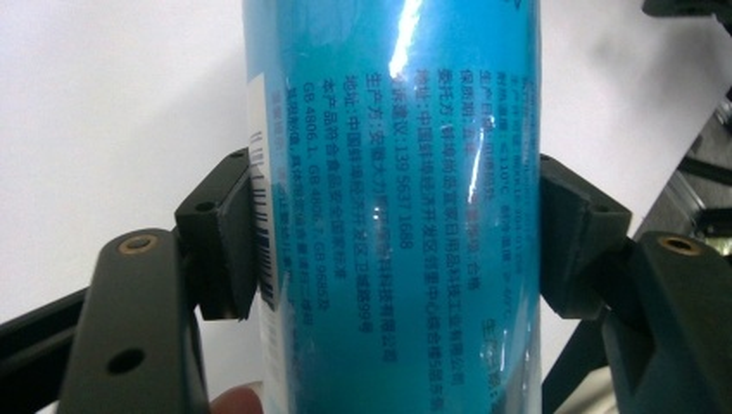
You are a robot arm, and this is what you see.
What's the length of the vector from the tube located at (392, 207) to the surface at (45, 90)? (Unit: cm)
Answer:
19.2
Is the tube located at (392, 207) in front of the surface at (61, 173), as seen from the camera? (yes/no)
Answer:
Yes
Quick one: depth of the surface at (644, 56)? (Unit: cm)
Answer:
30.9
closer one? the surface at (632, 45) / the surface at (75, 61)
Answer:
surface at (75, 61)
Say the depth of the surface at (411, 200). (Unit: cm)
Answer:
6.5
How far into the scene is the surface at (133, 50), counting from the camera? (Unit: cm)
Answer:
18.4
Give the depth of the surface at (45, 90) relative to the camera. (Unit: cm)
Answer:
17.0
